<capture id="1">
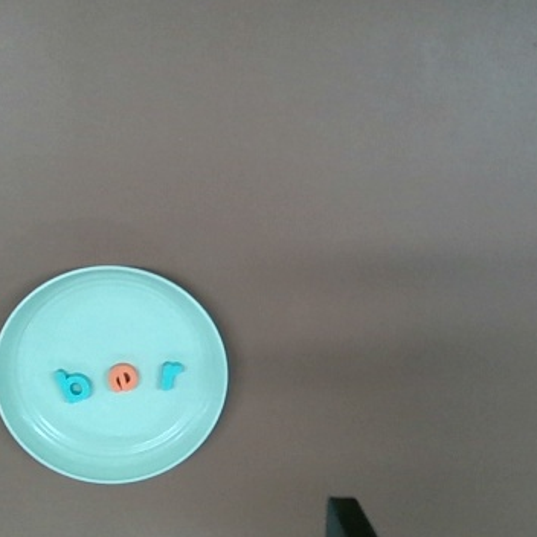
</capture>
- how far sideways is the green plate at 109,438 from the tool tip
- 6.6 centimetres left.
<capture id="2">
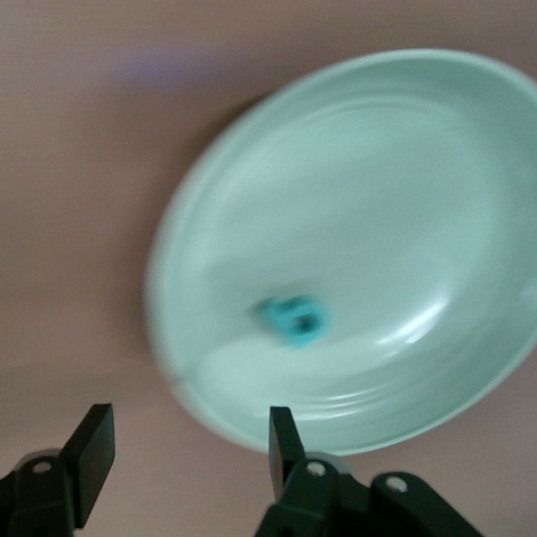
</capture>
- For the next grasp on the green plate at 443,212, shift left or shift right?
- Right.
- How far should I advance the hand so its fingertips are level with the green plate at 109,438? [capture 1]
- 36.3 centimetres.
